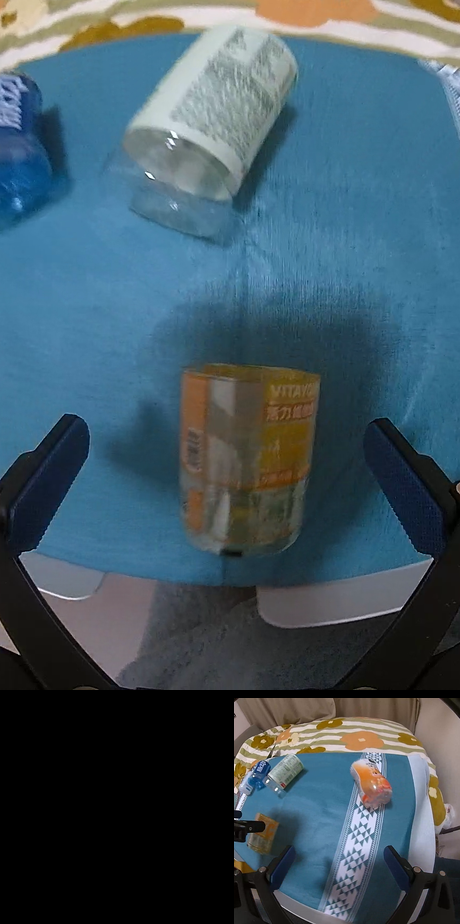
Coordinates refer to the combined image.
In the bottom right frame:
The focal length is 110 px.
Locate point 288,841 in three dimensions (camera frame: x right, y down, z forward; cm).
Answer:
(-12.3, 6.5, 19.4)

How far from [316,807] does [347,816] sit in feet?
0.223

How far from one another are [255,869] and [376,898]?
0.943 ft

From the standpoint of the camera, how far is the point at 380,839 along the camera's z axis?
18.3 centimetres

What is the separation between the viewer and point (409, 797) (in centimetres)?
20.8

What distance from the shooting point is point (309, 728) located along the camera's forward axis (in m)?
0.771

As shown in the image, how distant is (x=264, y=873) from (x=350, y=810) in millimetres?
180

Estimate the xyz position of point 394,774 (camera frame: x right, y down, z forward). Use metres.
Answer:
(0.119, -0.091, 0.238)

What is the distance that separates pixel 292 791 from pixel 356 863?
22.3cm

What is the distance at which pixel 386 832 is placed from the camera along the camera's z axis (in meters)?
0.186

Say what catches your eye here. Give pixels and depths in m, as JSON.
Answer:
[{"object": "orange cup", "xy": [371, 785], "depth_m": 0.164}, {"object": "floral striped blanket", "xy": [338, 736], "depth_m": 0.641}]

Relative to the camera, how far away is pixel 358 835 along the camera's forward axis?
0.623 feet

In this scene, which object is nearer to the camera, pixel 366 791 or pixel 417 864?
pixel 417 864

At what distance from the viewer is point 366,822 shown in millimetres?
198

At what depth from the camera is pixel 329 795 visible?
22.9cm

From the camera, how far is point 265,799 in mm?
250

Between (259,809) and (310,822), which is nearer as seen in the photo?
(310,822)

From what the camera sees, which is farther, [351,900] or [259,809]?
[259,809]
